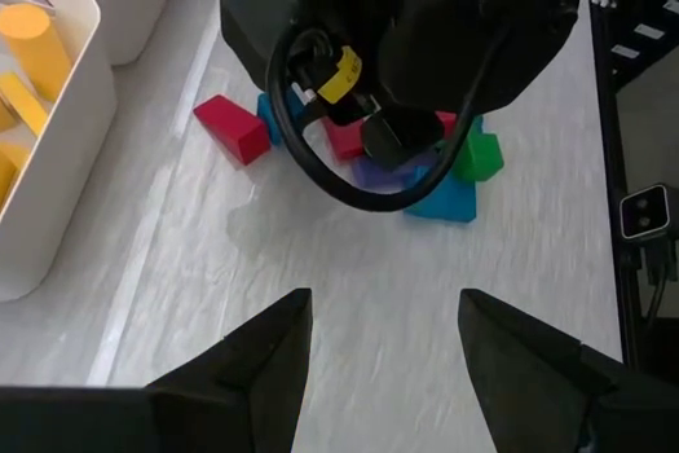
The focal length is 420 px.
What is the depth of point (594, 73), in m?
0.47
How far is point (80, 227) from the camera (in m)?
0.29
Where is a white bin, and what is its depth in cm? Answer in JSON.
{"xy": [8, 269], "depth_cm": 22.4}
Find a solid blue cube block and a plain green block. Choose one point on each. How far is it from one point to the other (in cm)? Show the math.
Solid blue cube block: at (450, 205), depth ≈ 34.6 cm
Plain green block: at (479, 163), depth ≈ 33.4 cm
Difference across the image ≈ 3.8 cm
Depth difference = 34.6 - 33.4 = 1.2 cm
Straight-line distance = √(difference across the image² + depth difference²) = √(3.8² + 1.2²) = 4.0 cm
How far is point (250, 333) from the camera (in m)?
0.08
